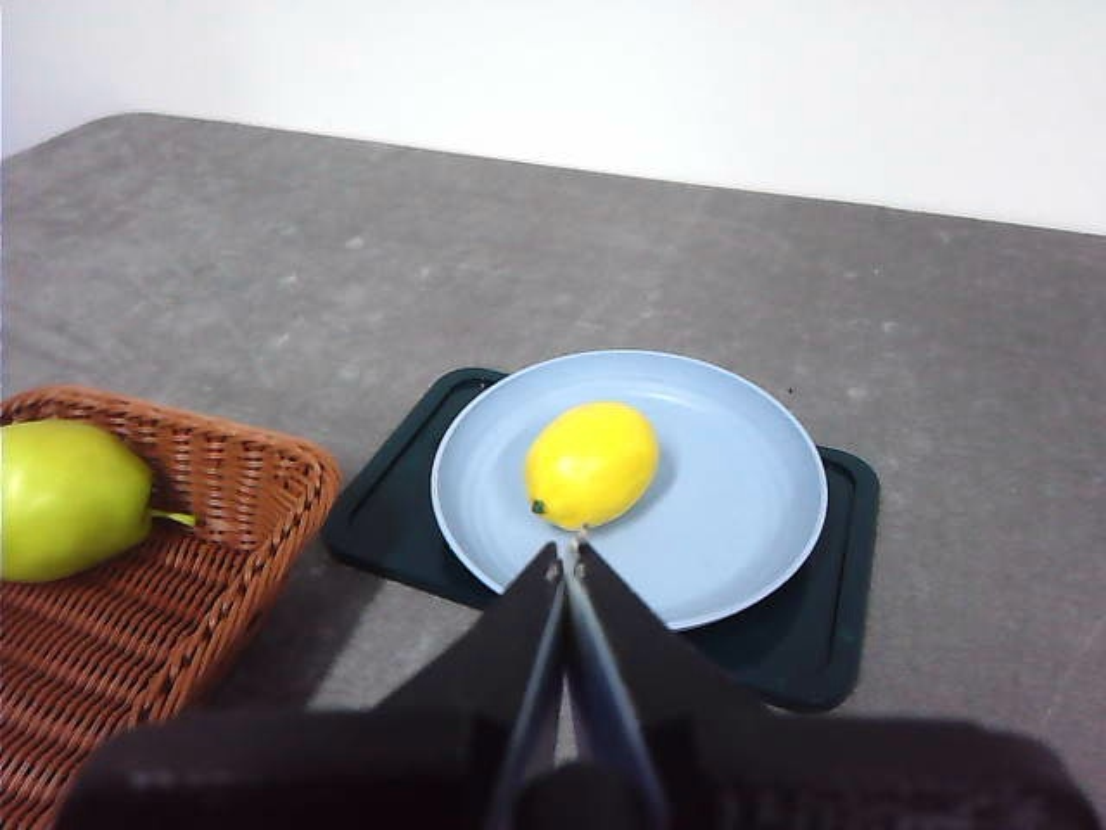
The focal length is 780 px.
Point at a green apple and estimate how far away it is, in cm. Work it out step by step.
Position in the image: (69, 498)
Opposite edges: (98, 426), (98, 564)
Size in the image = 564 - 426 = 138 px
True size ≈ 6.3 cm
Distance from the camera = focal length × true size / size in the image = 780 × 6.3 / 138 = 35.6 cm
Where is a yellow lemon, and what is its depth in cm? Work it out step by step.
Position in the image: (591, 464)
Opposite edges: (526, 466), (657, 466)
Size in the image = 657 - 526 = 131 px
True size ≈ 6.5 cm
Distance from the camera = focal length × true size / size in the image = 780 × 6.5 / 131 = 38.7 cm
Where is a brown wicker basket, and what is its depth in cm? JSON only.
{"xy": [209, 538], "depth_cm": 38.8}
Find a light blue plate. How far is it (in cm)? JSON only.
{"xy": [743, 502], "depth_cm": 40.0}
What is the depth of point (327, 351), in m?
0.527
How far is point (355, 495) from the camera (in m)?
0.411
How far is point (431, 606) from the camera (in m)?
0.368
